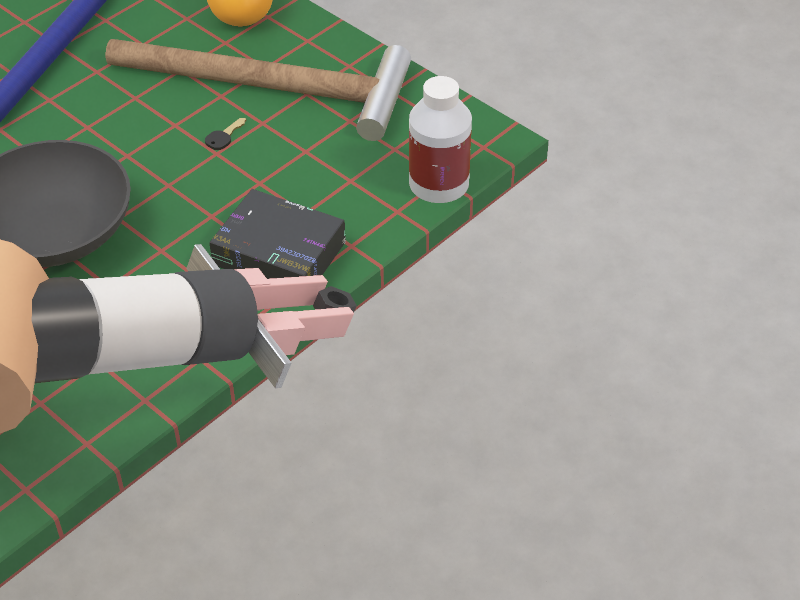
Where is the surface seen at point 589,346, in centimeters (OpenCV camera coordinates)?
(31.3, 7.7, 240.4)

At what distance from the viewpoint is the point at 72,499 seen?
3.531 feet

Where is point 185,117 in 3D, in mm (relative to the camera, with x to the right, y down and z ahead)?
(-201, -171, 1365)

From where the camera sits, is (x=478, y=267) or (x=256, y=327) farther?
(x=478, y=267)

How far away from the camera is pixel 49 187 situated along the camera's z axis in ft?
4.23

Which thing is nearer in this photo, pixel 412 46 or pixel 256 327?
pixel 256 327

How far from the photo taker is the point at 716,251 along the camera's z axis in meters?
2.55

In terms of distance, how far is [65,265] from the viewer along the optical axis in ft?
4.06

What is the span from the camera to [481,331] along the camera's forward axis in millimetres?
2427

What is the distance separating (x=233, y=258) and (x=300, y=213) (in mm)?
70

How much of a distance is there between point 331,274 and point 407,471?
3.443 feet

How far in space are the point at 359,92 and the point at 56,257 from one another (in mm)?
337

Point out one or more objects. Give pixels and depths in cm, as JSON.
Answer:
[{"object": "bowl", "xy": [61, 199], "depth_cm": 128.5}, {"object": "box", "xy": [277, 238], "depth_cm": 121.7}]

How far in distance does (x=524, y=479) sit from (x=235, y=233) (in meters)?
1.11

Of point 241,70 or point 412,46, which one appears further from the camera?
point 412,46

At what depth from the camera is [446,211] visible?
4.196ft

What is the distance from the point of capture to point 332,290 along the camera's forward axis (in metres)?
1.06

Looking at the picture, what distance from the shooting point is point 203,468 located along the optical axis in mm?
2241
